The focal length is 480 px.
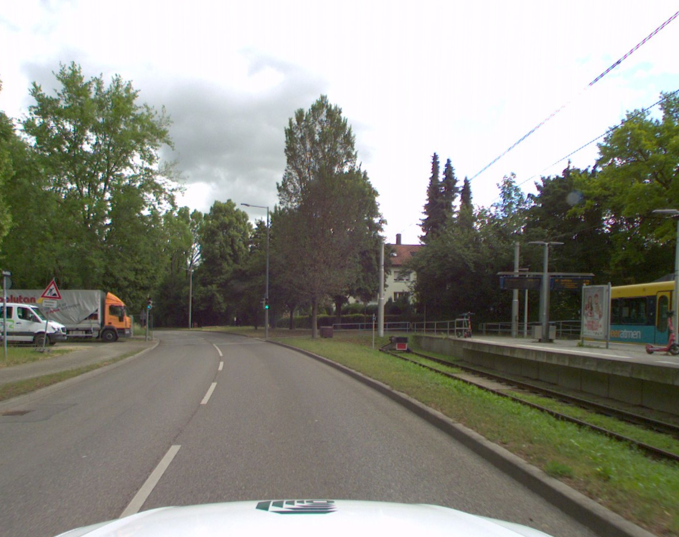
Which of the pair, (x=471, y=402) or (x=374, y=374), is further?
(x=374, y=374)

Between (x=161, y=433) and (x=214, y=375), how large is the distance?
6753mm

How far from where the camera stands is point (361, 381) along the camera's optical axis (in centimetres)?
1149

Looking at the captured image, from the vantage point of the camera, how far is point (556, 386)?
1492 centimetres

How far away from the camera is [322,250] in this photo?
27978 mm

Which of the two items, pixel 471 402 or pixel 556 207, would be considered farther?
pixel 556 207

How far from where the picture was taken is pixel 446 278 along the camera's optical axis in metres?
41.1

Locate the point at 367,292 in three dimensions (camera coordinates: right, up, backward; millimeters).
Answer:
(2182, -2204, -42678)

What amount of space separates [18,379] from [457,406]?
10.2 meters

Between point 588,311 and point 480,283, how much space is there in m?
25.1

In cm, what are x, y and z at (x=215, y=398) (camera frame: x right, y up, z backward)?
(-246, -252, -902)

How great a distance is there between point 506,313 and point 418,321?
7.20 m

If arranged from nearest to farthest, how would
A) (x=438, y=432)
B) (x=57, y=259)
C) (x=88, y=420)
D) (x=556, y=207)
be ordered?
(x=438, y=432) → (x=88, y=420) → (x=57, y=259) → (x=556, y=207)

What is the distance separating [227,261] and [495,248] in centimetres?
4712

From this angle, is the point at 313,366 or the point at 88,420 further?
the point at 313,366

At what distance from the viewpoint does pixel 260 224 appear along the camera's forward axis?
5132cm

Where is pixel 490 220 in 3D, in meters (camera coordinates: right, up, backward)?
(12.21, 3.74, -42.05)

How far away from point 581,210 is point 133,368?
3682 cm

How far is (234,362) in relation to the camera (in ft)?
55.3

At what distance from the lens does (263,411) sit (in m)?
7.87

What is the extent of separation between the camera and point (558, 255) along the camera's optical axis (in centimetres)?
4037

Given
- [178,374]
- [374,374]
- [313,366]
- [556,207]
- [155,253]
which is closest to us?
[374,374]

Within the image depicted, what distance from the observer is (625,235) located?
38.2 meters
